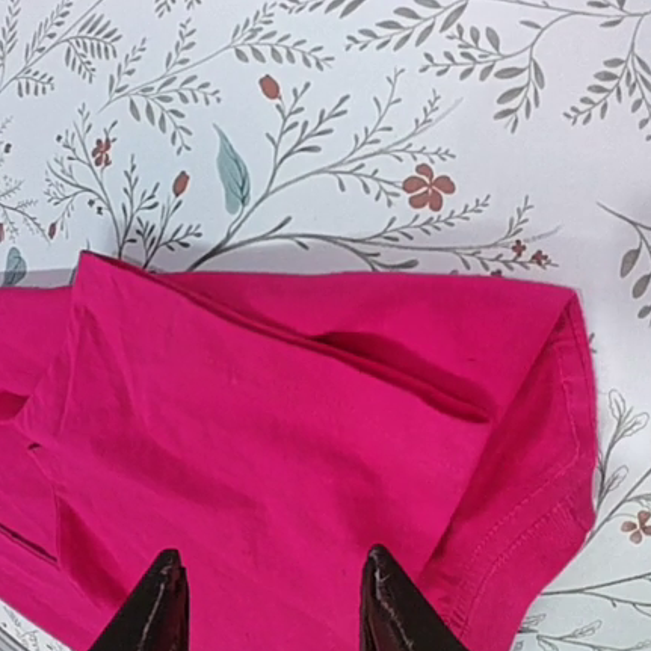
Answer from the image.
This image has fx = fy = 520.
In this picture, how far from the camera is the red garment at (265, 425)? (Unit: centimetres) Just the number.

16.3

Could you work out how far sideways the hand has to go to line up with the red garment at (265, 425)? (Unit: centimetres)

0.1 left

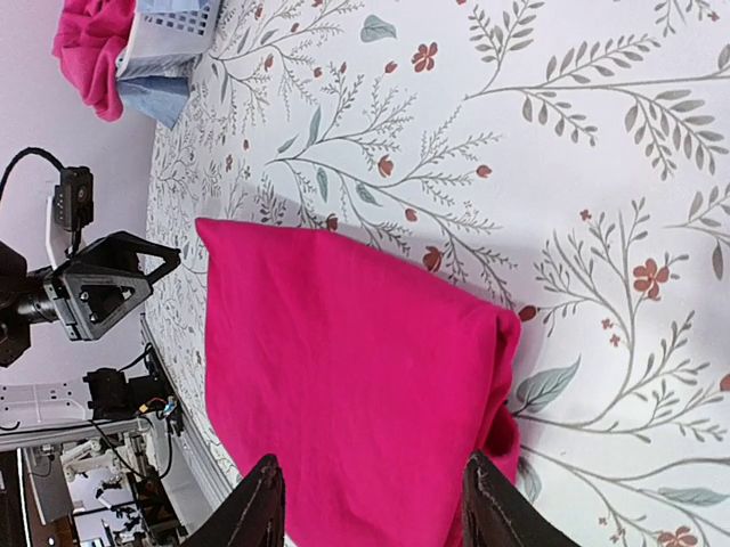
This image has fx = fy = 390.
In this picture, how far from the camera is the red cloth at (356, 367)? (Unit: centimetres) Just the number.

19.0

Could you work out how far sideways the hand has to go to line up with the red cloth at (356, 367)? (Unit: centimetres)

0.6 left

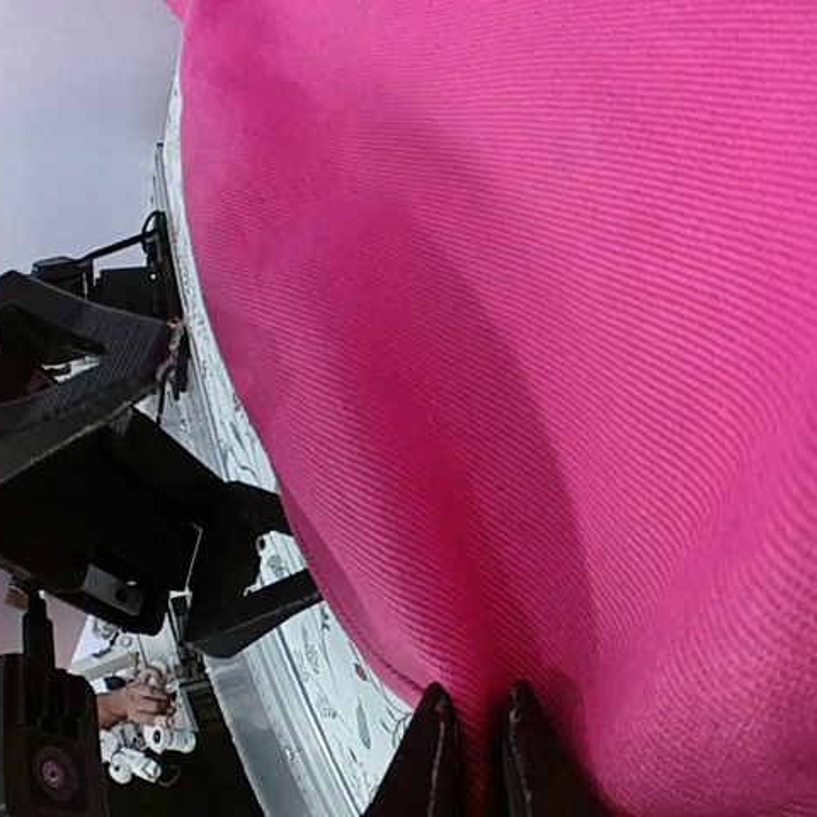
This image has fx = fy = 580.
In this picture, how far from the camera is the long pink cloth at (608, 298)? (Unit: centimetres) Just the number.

8.2

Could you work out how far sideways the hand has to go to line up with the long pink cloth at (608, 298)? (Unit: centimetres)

1.9 right

